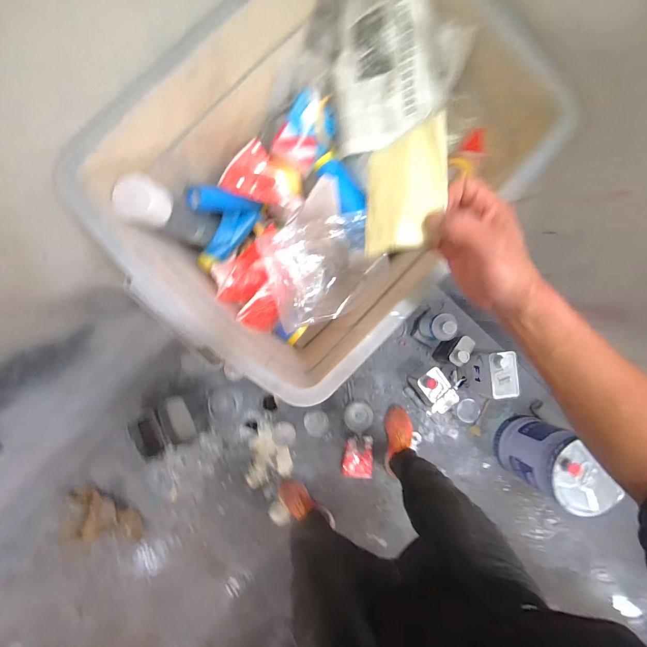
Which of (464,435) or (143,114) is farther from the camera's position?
(464,435)

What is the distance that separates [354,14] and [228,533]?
1751 mm

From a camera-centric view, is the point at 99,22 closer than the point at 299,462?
Yes

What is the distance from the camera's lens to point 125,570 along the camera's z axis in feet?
4.563

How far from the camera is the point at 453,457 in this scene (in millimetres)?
1456

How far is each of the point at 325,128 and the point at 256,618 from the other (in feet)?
6.466

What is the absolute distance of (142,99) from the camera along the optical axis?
434mm

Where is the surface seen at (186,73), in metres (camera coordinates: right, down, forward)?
(-0.188, -0.344, 0.454)

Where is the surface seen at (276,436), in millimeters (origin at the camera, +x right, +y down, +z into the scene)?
(-189, 459, 1338)

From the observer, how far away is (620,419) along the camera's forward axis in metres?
0.298

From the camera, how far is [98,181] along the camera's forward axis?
0.442m

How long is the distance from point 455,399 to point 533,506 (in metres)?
0.720

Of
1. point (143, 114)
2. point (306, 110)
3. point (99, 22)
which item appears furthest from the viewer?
point (306, 110)

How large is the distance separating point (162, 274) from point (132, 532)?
1436mm

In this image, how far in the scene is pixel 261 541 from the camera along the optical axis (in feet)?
4.695

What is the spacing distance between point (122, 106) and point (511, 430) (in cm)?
161.0

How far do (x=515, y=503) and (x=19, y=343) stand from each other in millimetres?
1820

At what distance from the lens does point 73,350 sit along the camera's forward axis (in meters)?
0.829

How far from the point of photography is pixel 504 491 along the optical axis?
1.471 metres

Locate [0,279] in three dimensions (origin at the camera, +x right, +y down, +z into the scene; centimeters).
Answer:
(-48.8, -6.6, 49.9)

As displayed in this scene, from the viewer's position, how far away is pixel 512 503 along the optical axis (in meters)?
1.464

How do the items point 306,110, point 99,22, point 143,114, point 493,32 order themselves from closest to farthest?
point 99,22 → point 143,114 → point 493,32 → point 306,110

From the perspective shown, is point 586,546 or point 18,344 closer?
point 18,344
